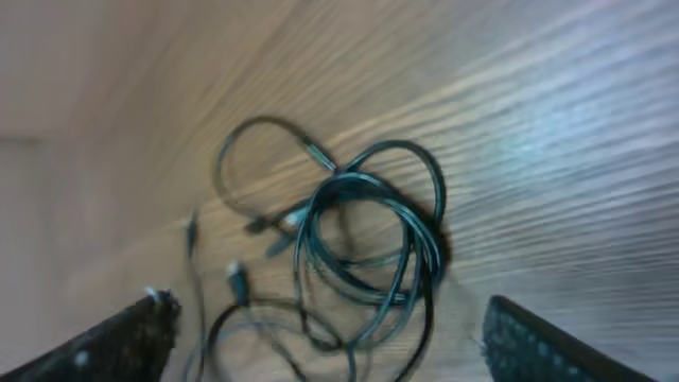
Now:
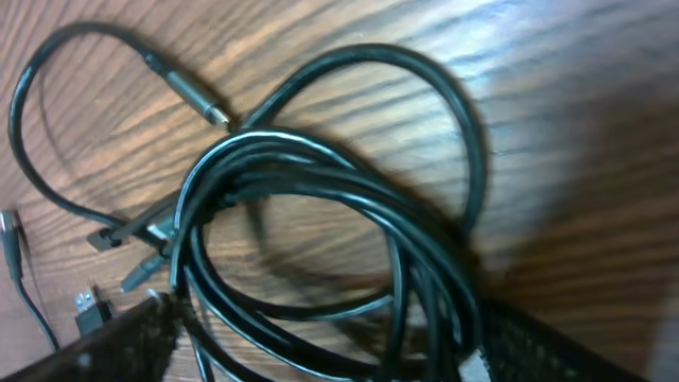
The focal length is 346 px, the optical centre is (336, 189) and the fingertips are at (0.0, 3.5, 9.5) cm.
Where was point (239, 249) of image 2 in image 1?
[332, 234]
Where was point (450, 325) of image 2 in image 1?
[427, 262]
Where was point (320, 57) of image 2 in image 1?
[378, 144]
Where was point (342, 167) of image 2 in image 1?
[383, 191]
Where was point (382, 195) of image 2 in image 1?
[398, 202]
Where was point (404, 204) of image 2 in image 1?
[410, 205]
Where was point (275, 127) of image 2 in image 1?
[358, 172]
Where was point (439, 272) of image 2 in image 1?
[423, 235]
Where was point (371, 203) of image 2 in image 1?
[395, 203]
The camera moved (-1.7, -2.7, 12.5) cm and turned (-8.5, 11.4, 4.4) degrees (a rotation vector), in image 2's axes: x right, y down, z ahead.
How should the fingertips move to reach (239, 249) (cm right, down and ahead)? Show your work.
In image 1: (332, 234)
Lens distortion: small
Without the rotation = (332, 234) rotated by (8.5, -11.4, -4.4) degrees = (264, 186)
Shift in y = 186 − 249 = -63 px
Pixels from centre = 186 − 189 = -3 px
Depth = (focal length × move down − pixels from centre × move ahead) ÷ shift = (346 × (-2.7) − (-3) × 12.5) ÷ (-63) = (-934.2 − (-37.5)) ÷ (-63) = -896.7 ÷ (-63) = 14.2 cm
Right of the camera = (x − centre x) × depth ÷ focal length = (239 − 336) × 14.2 ÷ 346 = -4.0 cm
Down from the camera = (y − centre y) × depth ÷ focal length = (249 − 189) × 14.2 ÷ 346 = 2.5 cm
Offset = (right, down, depth) − fingertips = (-4.0, 2.5, 14.2) − (0.0, 3.5, 9.5) = (-4.0, -1.0, 4.7) cm
Between the fingers? no
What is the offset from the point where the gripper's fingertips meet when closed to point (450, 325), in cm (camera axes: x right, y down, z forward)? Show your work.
In image 1: (427, 262)
Lens distortion: small
Without the rotation = (427, 262) rotated by (8.5, -11.4, -4.4) degrees = (358, 204)
Shift in y = 204 − 325 = -121 px
Pixels from centre = 204 − 189 = 15 px
Depth = (focal length × move down − pixels from centre × move ahead) ÷ shift = (346 × (-2.7) − 15 × 12.5) ÷ (-121) = (-934.2 − 187.5) ÷ (-121) = -1121.7 ÷ (-121) = 9.3 cm
Right of the camera = (x − centre x) × depth ÷ focal length = (450 − 336) × 9.3 ÷ 346 = 3.1 cm
Down from the camera = (y − centre y) × depth ÷ focal length = (325 − 189) × 9.3 ÷ 346 = 3.7 cm
Offset = (right, down, depth) − fingertips = (3.1, 3.7, 9.3) − (0.0, 3.5, 9.5) = (3.1, 0.2, -0.2) cm
Between the fingers? maybe
